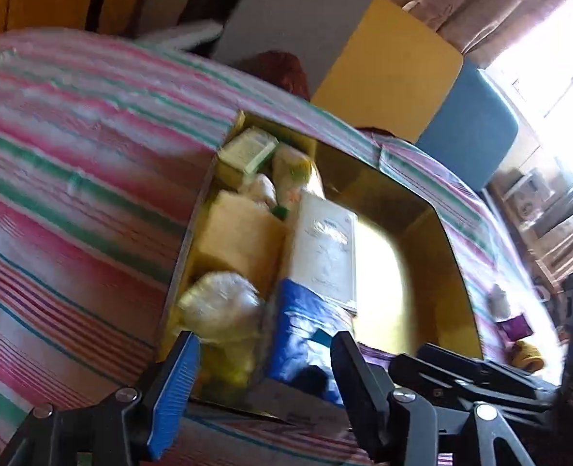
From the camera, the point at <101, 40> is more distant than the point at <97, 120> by 129 mm.
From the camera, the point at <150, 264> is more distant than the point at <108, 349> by 51 mm.
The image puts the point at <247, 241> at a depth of 199 mm.
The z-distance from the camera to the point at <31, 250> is 152 mm.
